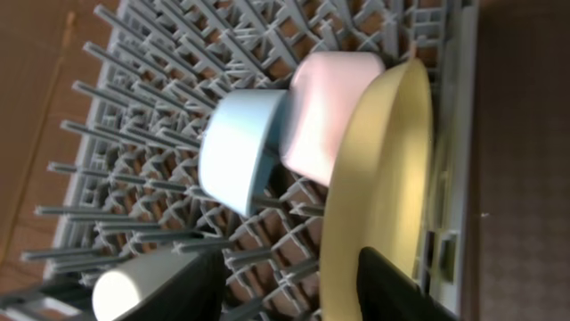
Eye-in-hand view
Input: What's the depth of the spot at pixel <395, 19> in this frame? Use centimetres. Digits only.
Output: 30.1
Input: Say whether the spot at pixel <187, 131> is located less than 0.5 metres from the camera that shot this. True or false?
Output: True.
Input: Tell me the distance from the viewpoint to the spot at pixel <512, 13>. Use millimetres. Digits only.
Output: 278
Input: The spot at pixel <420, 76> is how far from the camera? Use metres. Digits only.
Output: 0.190
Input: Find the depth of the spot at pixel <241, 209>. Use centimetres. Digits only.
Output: 23.2
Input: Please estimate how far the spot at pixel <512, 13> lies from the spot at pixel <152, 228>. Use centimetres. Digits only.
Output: 45.7
